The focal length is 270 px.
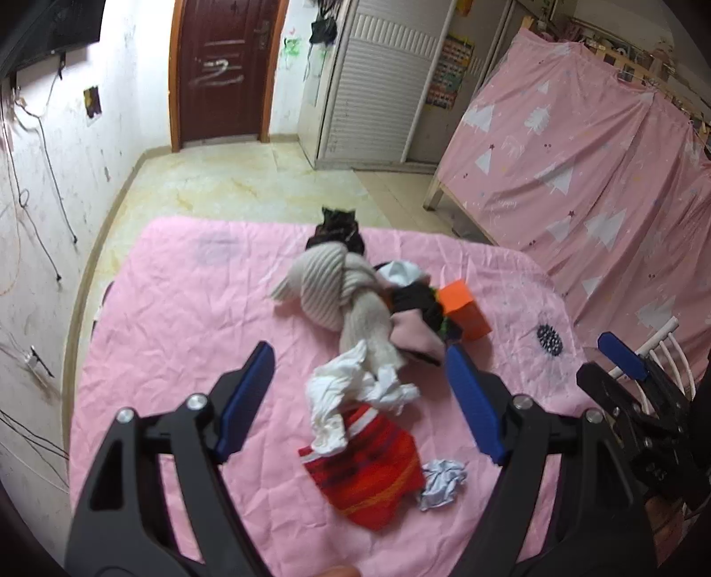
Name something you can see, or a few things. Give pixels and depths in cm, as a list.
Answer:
- pink sheet [178, 311]: 20.3 cm

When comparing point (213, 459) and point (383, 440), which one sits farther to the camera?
point (383, 440)

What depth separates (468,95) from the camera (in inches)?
72.49

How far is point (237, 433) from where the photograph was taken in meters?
0.069

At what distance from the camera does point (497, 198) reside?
1.337 meters

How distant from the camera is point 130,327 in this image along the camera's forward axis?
17.7cm

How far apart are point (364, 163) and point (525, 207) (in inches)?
51.61

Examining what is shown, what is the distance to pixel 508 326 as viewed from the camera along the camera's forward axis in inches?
11.13

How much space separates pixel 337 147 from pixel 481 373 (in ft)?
6.790

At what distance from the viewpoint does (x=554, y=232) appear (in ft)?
3.566

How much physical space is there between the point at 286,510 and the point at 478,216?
162.0cm

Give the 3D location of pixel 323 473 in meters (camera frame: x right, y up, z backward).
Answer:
(-0.023, -0.123, -0.141)

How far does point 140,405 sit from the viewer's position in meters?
0.142

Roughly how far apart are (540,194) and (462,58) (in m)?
1.409

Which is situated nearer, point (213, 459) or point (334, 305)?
point (213, 459)

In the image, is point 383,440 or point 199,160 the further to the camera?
point 199,160

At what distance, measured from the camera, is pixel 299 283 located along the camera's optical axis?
204mm

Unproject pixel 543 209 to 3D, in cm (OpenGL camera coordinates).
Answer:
(92.6, 35.7, -112.1)
